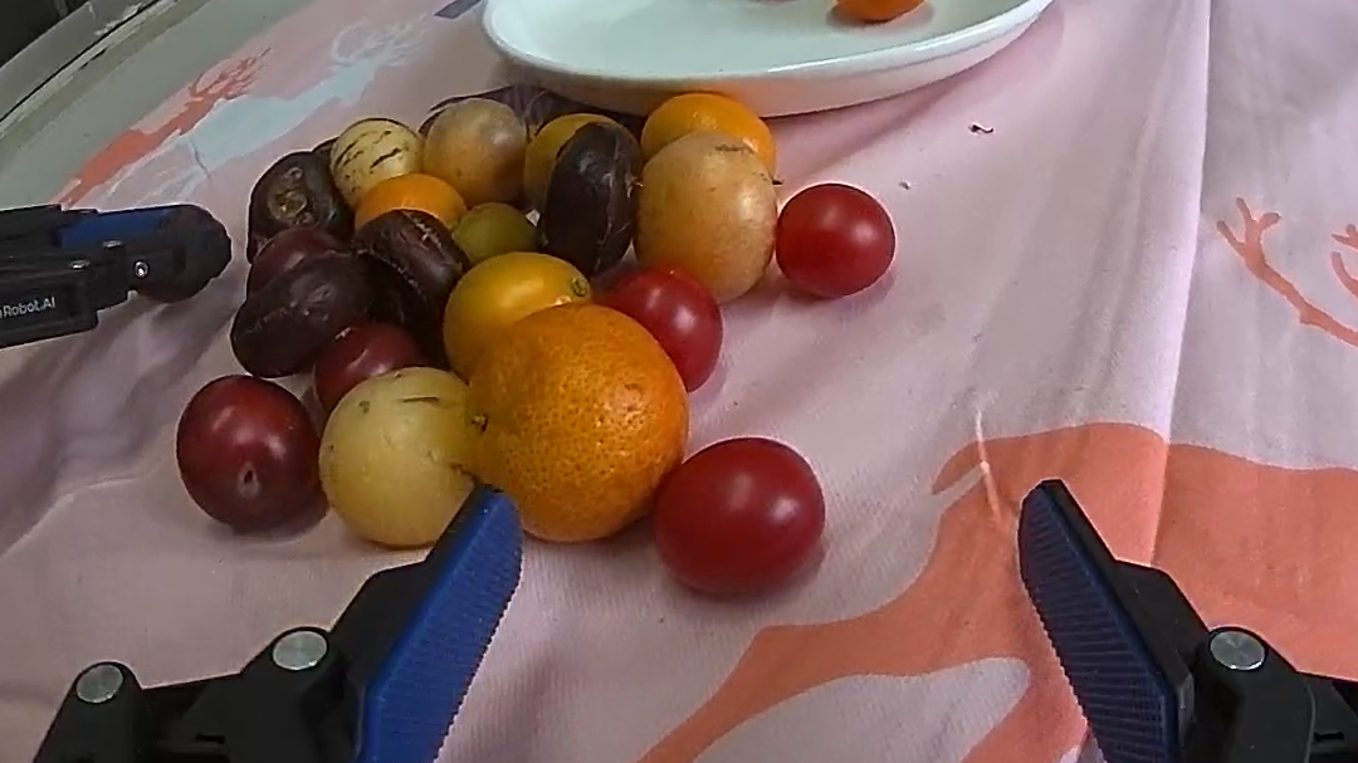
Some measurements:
Reading the image from its top edge downward, does the orange at (576, 400) come after the red tomato at (834, 235)?
Yes

Which side of the orange at (576, 400), right or left from the camera's view, is nearer to the red tomato at (834, 235) for a hand to reach in?
Right

